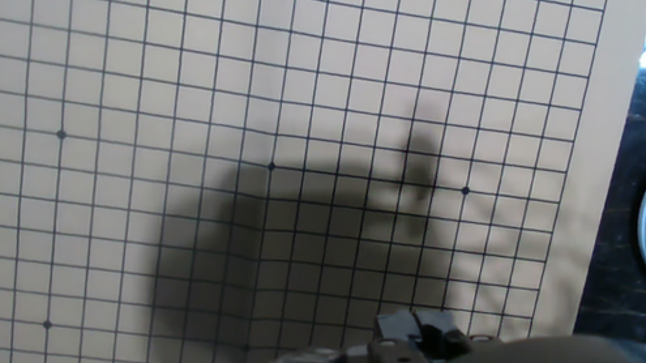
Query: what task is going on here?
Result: unclear, no task evident
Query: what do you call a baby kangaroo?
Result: a joey
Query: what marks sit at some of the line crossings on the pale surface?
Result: small dark dots
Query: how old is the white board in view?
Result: Can't tell its age from the photo.
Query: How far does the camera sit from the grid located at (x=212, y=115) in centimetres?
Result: 39.8
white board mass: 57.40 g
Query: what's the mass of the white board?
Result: 57.40 g
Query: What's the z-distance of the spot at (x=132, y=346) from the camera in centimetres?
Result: 42.3
